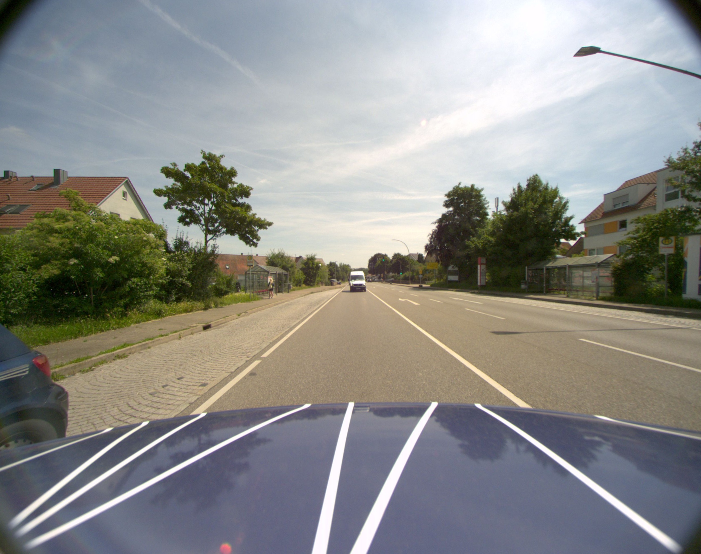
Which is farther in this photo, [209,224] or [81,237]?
[209,224]

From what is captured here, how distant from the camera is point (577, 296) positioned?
18.7 meters

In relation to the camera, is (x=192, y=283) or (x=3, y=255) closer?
(x=3, y=255)

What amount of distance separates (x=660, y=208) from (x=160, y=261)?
40120 millimetres

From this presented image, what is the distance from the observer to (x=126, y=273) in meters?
7.50

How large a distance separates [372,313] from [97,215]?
11.4 metres

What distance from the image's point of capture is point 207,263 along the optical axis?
12.2 meters

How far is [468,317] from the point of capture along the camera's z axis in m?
10.2

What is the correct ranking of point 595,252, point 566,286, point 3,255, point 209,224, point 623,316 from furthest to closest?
point 595,252, point 566,286, point 209,224, point 623,316, point 3,255

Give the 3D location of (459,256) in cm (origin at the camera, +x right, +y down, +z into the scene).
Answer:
(1401, -297, 3205)

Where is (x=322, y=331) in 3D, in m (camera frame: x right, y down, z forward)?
(-0.95, 1.68, 8.04)

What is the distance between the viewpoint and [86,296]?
713 centimetres

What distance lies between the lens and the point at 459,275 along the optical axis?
35850 millimetres

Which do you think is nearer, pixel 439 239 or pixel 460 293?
pixel 460 293

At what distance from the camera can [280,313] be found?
499 inches

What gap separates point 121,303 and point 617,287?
2290 cm

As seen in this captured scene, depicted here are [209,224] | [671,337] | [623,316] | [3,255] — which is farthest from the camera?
[209,224]

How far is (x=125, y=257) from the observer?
723 centimetres

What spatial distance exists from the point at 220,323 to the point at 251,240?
257 inches

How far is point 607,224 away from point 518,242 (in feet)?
60.6

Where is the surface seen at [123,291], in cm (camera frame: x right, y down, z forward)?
(-722, 36, 779)

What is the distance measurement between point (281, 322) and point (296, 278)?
25.0 m

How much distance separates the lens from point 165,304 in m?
10.5
